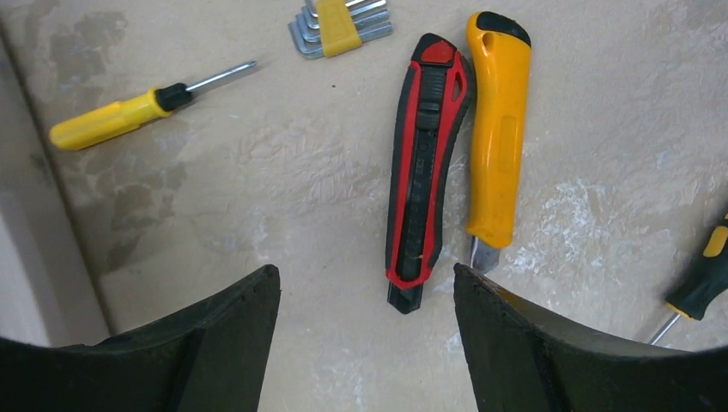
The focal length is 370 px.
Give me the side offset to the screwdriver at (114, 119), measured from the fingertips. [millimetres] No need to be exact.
Left: 159 mm.
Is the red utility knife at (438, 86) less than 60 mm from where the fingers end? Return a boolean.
False
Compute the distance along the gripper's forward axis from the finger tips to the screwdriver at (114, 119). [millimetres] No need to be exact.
119 mm.
